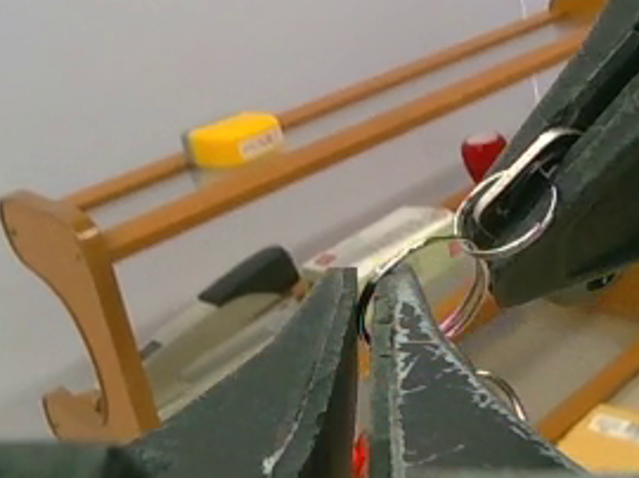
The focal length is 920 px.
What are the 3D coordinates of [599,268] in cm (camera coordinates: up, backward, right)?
(-0.5, -15.9, 4.9)

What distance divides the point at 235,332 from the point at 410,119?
17.2cm

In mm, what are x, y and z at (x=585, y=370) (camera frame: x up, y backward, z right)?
(-111, -776, 226)

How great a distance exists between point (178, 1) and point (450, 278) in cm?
28.0

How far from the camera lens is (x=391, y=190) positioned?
2.559 feet

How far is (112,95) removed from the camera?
651 mm

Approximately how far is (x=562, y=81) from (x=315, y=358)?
0.228ft

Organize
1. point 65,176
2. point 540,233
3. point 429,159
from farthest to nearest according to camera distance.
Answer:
point 429,159, point 65,176, point 540,233

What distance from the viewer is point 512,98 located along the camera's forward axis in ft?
2.77

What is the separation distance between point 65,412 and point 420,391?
1.682 ft

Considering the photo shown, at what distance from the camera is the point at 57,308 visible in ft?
2.15

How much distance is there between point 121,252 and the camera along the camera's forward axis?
44.6 centimetres

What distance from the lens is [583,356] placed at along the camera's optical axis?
797mm

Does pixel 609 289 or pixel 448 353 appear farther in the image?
pixel 609 289

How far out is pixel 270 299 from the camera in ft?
1.98

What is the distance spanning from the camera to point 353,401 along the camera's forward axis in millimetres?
111

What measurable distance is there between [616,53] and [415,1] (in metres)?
0.68

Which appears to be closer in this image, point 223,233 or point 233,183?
point 233,183

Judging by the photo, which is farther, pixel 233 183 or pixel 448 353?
pixel 233 183

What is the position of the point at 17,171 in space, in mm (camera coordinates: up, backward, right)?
(46, -623, -195)

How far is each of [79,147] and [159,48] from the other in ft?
0.30

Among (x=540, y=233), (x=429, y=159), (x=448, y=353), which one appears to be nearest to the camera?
(x=448, y=353)

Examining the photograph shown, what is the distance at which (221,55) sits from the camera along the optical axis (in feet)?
2.27
